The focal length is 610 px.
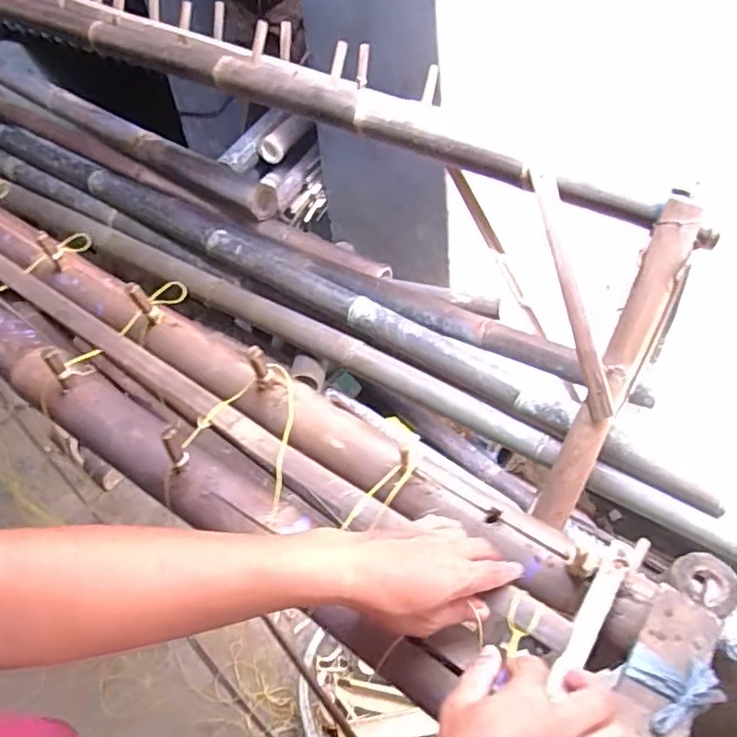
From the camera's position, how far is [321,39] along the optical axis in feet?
4.930

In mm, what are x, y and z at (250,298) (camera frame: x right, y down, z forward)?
(-288, -171, 1485)

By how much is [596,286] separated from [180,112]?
6.265 feet

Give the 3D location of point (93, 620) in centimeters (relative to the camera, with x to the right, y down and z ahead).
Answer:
(-17.3, 15.9, 38.4)

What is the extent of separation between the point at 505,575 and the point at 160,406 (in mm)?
414

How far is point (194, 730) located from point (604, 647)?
1.142 metres

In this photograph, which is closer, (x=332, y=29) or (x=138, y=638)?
(x=138, y=638)

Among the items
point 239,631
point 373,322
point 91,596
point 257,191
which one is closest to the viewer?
point 91,596

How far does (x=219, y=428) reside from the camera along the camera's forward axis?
2.054 feet

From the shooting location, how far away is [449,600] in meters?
0.450

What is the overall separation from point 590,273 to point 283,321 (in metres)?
0.699

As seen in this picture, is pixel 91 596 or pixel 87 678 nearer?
pixel 91 596

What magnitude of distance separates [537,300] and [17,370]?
108.9cm

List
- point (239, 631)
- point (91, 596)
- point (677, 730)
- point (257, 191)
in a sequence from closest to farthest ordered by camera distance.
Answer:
point (91, 596) → point (677, 730) → point (239, 631) → point (257, 191)

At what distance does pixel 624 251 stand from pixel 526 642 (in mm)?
1012

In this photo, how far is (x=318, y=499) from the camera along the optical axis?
574 millimetres

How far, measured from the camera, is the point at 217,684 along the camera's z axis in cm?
138.1

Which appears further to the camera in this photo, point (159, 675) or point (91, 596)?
point (159, 675)

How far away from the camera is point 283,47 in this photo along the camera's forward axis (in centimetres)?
128.5

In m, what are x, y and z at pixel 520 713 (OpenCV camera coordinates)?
(0.096, 0.218, 0.386)

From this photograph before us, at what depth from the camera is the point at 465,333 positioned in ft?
4.209

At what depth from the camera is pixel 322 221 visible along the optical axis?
6.088ft

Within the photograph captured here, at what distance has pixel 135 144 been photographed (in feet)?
6.354
